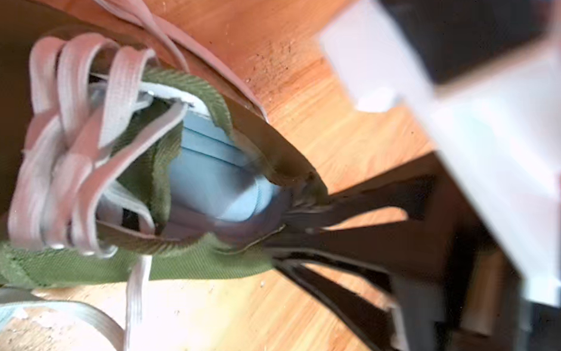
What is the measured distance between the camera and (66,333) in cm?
18.5

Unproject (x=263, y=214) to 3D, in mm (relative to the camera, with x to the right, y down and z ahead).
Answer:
(-8, 15, 173)

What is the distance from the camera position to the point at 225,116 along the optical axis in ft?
0.46

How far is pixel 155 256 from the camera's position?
0.444ft

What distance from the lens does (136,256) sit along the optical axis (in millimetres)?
135

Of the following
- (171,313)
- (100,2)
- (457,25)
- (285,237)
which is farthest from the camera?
(171,313)

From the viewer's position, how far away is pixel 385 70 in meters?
0.12

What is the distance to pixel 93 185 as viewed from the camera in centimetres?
10.8

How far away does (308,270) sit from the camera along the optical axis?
0.647 feet

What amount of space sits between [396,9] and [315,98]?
20.9cm

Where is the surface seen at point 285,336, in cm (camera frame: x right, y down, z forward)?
(0.1, 10.8, 29.8)

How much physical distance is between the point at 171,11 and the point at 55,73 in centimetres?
13.2

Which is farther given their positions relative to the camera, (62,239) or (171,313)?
(171,313)

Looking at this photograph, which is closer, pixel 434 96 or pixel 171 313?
pixel 434 96

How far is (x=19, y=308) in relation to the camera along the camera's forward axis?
0.17 metres

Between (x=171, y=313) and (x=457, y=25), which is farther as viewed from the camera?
(x=171, y=313)

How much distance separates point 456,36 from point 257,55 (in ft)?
0.60

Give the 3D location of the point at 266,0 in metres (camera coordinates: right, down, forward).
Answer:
(-0.011, -0.114, 0.277)

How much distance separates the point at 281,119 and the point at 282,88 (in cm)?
2.1

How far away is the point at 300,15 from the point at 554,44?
0.735 ft

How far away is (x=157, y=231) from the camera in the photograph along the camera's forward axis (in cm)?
14.3

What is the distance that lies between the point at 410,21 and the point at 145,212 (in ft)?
0.32

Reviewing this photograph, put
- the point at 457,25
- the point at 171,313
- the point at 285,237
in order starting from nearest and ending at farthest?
the point at 457,25 → the point at 285,237 → the point at 171,313
